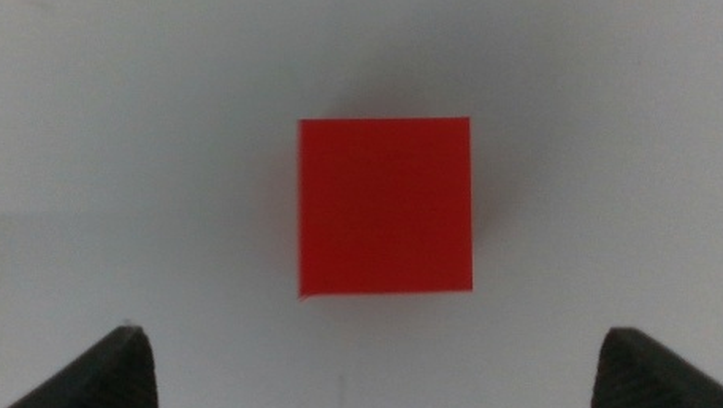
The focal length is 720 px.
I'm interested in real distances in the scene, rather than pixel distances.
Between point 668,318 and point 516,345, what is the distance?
5.7 centimetres

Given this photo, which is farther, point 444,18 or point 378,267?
point 444,18

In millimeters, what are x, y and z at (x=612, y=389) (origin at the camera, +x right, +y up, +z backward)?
(39, -28, -113)

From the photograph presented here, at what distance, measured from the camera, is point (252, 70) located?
25.5 cm

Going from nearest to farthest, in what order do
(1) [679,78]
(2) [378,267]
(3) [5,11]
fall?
(2) [378,267]
(3) [5,11]
(1) [679,78]

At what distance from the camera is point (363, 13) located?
258 millimetres

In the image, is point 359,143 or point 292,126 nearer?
point 359,143

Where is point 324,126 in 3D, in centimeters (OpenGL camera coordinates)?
(-1.1, 2.3, -21.0)

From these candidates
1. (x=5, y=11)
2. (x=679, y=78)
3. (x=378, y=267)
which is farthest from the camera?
(x=679, y=78)

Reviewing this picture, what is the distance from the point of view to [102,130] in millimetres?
250

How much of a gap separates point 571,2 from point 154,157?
0.161m

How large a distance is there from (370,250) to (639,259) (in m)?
0.113

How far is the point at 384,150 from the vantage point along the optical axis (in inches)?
8.28

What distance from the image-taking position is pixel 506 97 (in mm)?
262

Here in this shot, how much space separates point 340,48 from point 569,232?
106mm

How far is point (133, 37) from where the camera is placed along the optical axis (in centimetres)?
25.1

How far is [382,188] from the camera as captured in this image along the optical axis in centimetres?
21.0

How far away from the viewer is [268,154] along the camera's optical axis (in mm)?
255

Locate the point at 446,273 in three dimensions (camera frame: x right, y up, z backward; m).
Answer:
(0.025, -0.020, -0.211)

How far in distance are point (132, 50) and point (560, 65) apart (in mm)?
154

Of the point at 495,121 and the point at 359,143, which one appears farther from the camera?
the point at 495,121

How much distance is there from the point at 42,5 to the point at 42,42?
0.013 m

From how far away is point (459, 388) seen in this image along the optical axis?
0.852 ft
